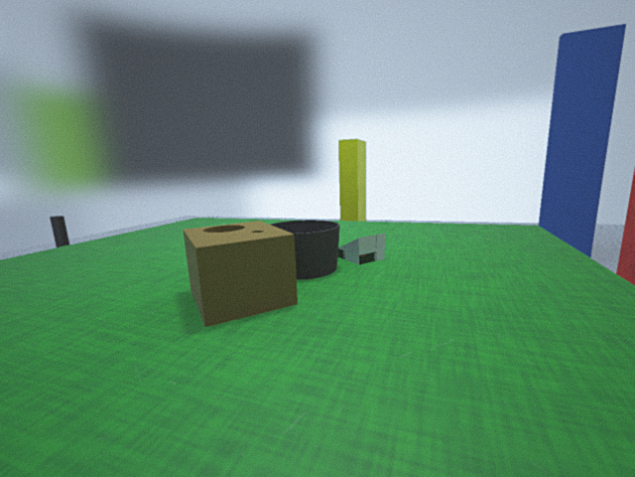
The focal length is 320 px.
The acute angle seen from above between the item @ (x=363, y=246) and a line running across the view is 58°.
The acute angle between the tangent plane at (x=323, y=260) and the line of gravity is 6°.
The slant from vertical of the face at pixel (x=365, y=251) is 0°.
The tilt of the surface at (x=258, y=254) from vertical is 0°.
